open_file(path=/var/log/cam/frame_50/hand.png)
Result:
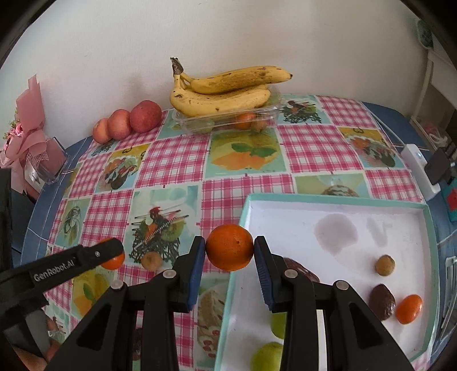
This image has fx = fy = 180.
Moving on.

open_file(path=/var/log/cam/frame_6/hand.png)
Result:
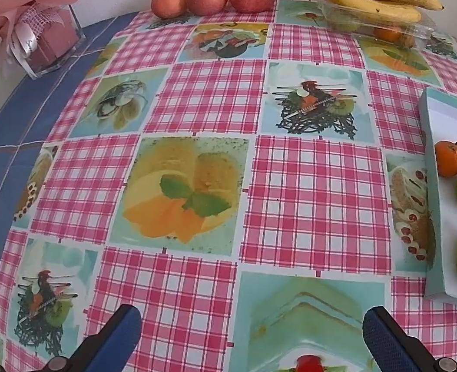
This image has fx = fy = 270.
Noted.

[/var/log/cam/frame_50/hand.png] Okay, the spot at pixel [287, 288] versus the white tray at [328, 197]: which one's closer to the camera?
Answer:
The spot at pixel [287, 288]
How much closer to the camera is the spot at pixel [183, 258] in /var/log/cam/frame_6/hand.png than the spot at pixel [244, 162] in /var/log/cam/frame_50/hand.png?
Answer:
4.5cm
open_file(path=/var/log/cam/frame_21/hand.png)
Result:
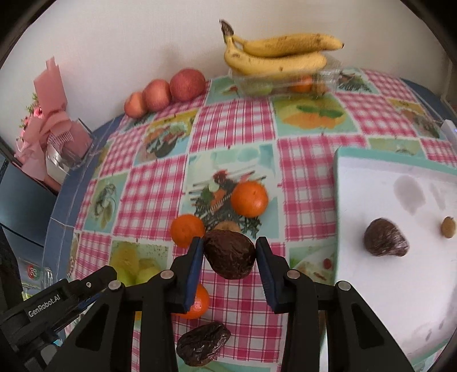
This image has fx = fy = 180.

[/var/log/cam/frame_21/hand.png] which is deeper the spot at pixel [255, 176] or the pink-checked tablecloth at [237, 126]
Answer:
The pink-checked tablecloth at [237, 126]
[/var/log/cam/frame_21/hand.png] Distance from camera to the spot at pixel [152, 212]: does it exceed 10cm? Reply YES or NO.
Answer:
YES
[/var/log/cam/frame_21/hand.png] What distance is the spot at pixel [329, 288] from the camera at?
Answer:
6.8cm
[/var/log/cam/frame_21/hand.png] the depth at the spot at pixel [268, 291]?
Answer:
7.6cm
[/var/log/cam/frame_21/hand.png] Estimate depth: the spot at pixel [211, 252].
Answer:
11.3cm
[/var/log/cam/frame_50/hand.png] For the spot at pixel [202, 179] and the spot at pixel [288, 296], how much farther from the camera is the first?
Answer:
17.9cm
